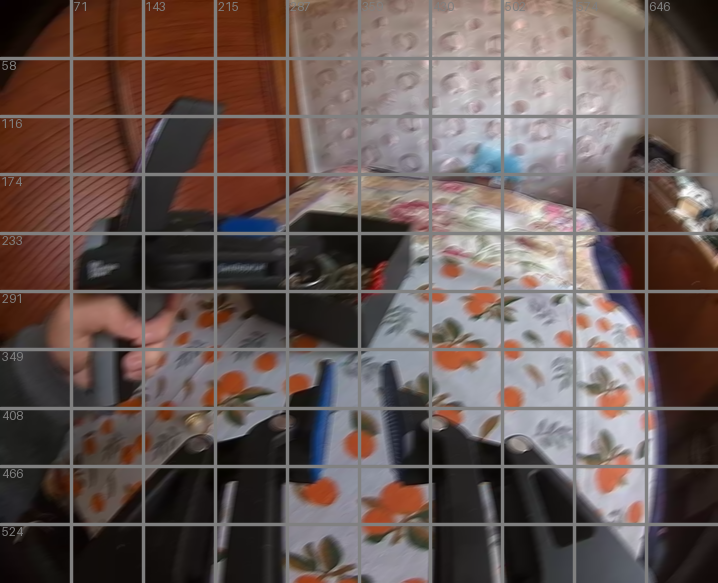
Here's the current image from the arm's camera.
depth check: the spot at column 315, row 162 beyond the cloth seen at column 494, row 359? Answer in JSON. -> {"answer": true}
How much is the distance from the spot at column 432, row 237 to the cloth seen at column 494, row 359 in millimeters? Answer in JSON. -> {"answer_mm": 745}
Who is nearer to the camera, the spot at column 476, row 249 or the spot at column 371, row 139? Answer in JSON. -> {"answer": "spot at column 476, row 249"}
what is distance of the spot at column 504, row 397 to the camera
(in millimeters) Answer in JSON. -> {"answer_mm": 185}
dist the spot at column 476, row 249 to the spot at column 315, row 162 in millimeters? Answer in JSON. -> {"answer_mm": 1884}
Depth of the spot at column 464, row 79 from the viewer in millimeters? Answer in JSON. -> {"answer_mm": 1272}
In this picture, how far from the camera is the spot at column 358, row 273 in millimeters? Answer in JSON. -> {"answer_mm": 261}
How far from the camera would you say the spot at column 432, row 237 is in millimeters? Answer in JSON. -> {"answer_mm": 892}
